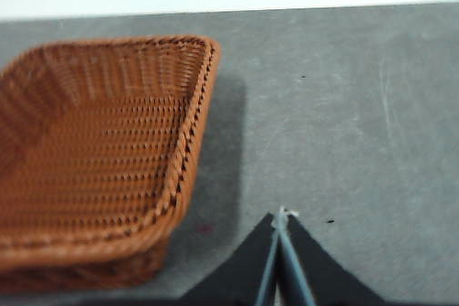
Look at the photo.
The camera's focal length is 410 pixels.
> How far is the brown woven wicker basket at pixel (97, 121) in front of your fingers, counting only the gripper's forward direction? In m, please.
0.26
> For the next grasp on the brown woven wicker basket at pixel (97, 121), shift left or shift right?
left
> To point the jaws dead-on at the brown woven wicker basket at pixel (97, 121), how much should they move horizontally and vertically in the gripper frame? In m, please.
left 0.18 and down 0.05
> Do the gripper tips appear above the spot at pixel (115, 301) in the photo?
yes
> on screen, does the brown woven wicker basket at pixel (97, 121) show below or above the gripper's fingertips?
above
